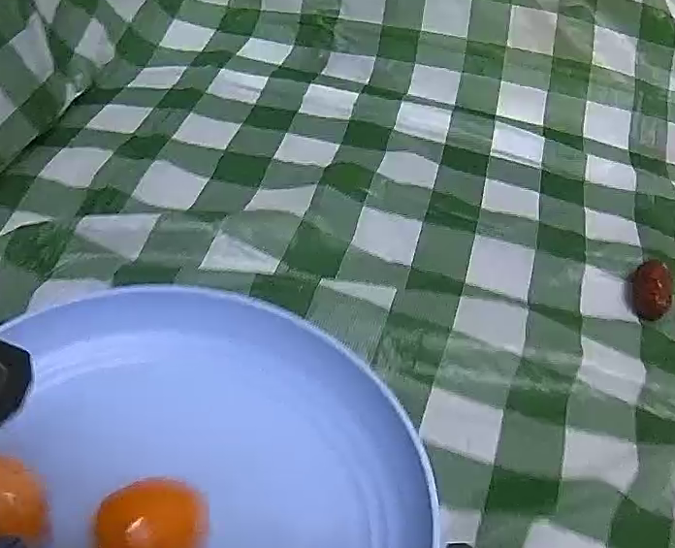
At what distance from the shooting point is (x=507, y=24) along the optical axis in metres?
0.494

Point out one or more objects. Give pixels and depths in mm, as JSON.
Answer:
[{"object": "dark red date", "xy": [651, 290], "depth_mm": 356}, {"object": "blue plate", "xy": [241, 351], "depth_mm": 292}]

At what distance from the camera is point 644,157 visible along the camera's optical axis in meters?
0.464

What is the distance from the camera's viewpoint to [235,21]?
1.751 ft

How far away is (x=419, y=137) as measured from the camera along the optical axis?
44.7 cm

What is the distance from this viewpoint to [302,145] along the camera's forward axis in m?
0.432

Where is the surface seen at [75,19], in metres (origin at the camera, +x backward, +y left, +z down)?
(-0.439, 0.166, -0.173)

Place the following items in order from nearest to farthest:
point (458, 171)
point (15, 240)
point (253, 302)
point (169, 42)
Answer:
point (253, 302) → point (15, 240) → point (458, 171) → point (169, 42)

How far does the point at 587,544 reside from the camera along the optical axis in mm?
256

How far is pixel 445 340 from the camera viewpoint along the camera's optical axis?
0.321 metres

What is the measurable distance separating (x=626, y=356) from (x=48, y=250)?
281 mm

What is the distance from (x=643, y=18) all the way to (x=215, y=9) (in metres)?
0.320

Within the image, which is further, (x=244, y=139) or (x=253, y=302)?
(x=244, y=139)

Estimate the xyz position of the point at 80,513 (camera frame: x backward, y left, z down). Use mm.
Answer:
(-236, 91, 84)

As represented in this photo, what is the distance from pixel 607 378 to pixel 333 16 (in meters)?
0.334

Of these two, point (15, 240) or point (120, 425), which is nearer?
point (120, 425)

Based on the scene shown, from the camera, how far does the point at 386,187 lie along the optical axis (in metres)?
0.404

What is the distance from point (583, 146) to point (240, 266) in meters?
0.258
